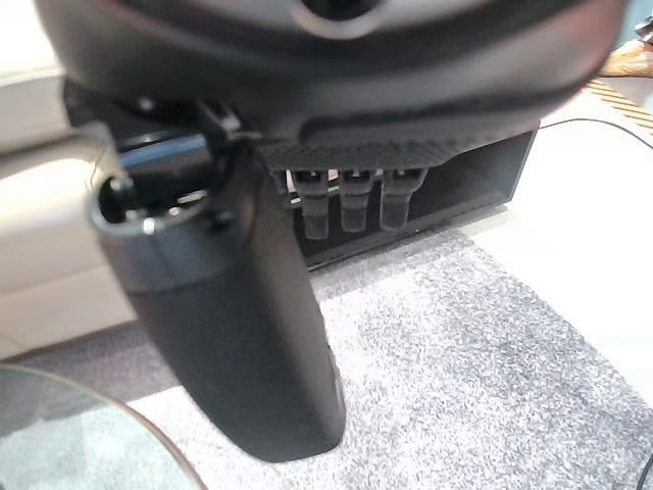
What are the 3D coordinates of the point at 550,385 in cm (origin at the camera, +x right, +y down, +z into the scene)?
(32.8, 19.0, 44.4)

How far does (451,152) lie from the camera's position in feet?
0.24

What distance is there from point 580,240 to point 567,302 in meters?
0.17

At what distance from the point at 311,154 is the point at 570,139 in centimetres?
106.9

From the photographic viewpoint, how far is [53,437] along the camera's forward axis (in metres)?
0.20

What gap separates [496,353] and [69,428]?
0.53 m

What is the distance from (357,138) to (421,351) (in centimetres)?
50.8

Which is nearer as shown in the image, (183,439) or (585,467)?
(585,467)

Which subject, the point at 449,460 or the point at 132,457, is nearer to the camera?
the point at 132,457

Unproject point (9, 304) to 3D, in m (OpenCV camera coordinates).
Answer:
(-0.496, 0.079, 0.476)

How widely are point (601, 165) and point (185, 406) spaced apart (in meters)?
1.06

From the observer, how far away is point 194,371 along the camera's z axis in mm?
71

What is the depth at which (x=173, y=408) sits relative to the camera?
0.51 meters

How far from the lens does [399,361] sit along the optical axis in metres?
0.50

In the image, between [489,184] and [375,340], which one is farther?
[489,184]

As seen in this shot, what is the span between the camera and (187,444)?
463 mm

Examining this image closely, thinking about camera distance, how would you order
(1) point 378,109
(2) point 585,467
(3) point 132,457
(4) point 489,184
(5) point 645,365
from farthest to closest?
(4) point 489,184 > (5) point 645,365 > (2) point 585,467 > (3) point 132,457 > (1) point 378,109

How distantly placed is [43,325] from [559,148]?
1225 millimetres

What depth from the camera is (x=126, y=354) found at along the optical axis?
0.59 m

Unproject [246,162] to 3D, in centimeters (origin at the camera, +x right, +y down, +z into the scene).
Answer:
(-1.6, -1.9, 6.2)

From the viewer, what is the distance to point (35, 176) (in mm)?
397

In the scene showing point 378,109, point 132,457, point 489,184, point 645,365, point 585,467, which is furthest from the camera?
point 489,184

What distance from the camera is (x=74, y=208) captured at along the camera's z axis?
0.42m
